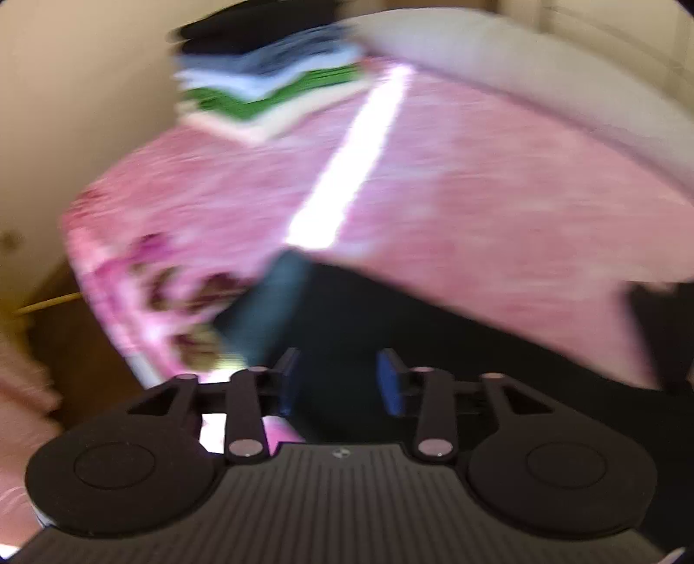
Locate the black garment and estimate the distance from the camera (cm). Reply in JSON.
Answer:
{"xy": [433, 339], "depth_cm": 24.1}

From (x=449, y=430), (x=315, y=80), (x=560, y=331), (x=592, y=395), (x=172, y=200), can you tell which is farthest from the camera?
(x=315, y=80)

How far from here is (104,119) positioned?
0.987 meters

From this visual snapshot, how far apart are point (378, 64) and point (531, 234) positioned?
54.7cm

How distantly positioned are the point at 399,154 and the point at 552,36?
701mm

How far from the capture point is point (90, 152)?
1006 mm

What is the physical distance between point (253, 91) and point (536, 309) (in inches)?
17.01

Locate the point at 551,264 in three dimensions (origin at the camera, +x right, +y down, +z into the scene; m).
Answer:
(0.216, -0.013, 0.287)

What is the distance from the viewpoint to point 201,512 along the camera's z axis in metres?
0.041

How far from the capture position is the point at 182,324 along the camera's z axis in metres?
0.271

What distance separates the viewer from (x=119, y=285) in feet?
0.989

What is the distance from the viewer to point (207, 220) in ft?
1.108

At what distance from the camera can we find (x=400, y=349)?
23.7 cm

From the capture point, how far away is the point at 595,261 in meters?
0.288

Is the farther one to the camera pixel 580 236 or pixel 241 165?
pixel 241 165

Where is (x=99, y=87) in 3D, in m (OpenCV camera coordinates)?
(-1.021, -0.796, 0.887)

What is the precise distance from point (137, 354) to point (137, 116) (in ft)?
4.544

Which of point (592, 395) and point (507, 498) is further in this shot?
point (592, 395)
